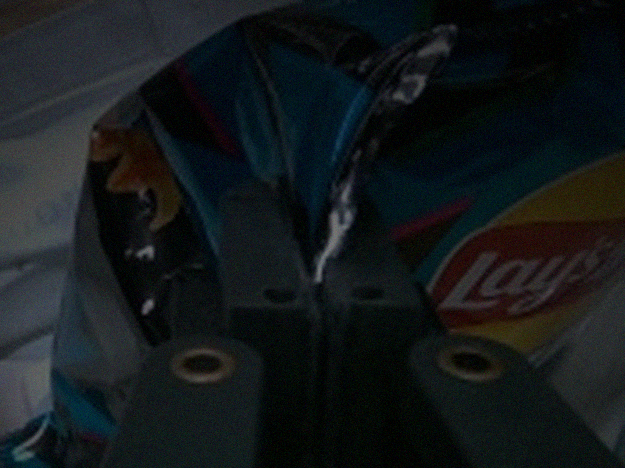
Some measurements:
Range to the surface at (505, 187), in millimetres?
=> 120mm
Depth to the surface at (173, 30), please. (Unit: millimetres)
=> 294mm
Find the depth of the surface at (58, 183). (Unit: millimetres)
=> 282mm
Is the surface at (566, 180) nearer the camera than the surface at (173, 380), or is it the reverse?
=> The surface at (173, 380)
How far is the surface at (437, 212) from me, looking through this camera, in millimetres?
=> 120mm
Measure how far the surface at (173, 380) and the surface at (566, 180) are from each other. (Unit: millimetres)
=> 74mm
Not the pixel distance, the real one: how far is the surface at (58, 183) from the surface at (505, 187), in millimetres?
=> 205mm
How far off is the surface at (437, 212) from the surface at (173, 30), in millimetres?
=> 203mm
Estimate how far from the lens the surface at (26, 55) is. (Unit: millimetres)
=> 276mm
